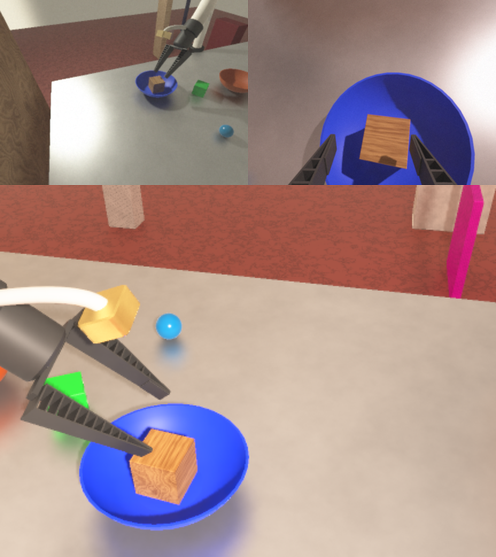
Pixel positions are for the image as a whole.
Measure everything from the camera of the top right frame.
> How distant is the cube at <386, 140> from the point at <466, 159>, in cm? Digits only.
8.5
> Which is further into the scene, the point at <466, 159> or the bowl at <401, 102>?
bowl at <401, 102>
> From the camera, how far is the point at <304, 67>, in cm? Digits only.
30.3
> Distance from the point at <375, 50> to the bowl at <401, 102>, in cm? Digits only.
12.3
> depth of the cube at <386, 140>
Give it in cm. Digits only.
15.7
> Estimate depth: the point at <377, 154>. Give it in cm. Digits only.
15.4
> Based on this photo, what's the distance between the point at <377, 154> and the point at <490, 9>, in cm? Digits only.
32.2
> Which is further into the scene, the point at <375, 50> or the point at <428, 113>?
point at <375, 50>
